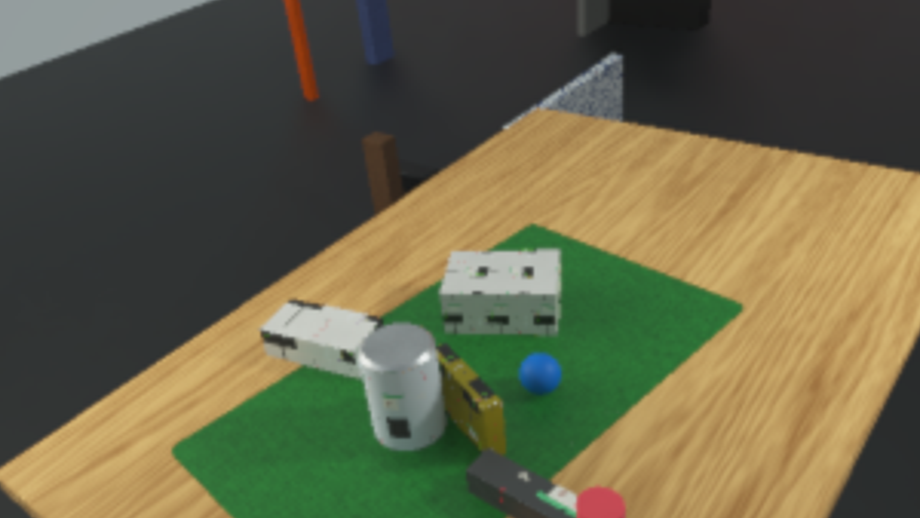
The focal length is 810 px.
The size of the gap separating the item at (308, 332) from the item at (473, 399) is 0.098 m.
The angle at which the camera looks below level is 32°.
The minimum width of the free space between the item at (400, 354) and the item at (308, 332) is 0.066 m.
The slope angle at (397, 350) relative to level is 2°.
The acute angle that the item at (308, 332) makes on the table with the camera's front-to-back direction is 62°.
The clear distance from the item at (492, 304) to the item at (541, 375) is 0.071 m.
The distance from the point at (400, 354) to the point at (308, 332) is 0.198 m.
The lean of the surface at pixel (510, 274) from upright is 90°.
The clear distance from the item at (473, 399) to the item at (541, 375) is 0.059 m.
